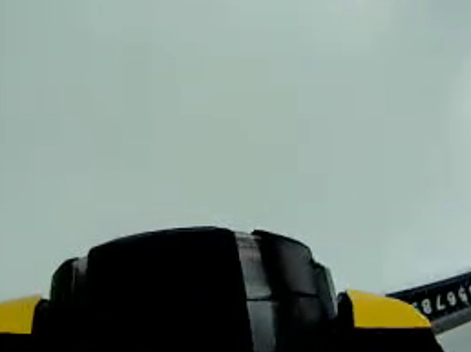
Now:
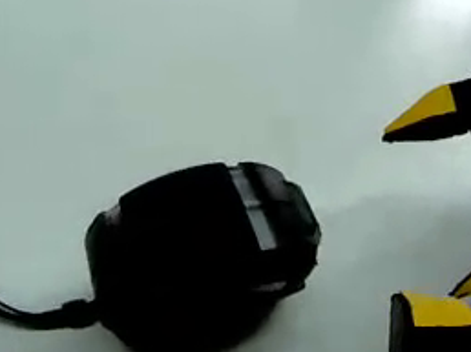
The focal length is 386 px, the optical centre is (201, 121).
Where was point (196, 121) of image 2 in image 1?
[241, 154]
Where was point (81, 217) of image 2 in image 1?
[84, 239]
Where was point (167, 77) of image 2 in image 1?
[219, 98]
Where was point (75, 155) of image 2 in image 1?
[96, 168]
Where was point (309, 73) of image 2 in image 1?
[379, 119]
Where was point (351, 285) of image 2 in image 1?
out of view
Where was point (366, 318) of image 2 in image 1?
out of view
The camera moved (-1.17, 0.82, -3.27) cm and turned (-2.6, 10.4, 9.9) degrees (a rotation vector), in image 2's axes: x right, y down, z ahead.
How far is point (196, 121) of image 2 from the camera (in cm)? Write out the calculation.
Same point in image 1: (241, 154)
Lens distortion: small
With the camera's turn undone = (241, 154) rotated by (2.6, -10.4, -9.9) degrees = (175, 135)
Shift in x = 175 - 196 = -21 px
Pixels from centre = 175 - 201 = -26 px
Depth = (focal length * move right - pixels from centre * move ahead) / shift = (386 * (-1.17) - (-26) * (-3.27)) / (-21) = (-451.62 - 85.02) / (-21) = -536.64 / (-21) = 25.6 cm
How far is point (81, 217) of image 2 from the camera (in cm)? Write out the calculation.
Same point in image 1: (84, 239)
Lens distortion: too large to triangulate
Depth by eye ~ 19.5 cm
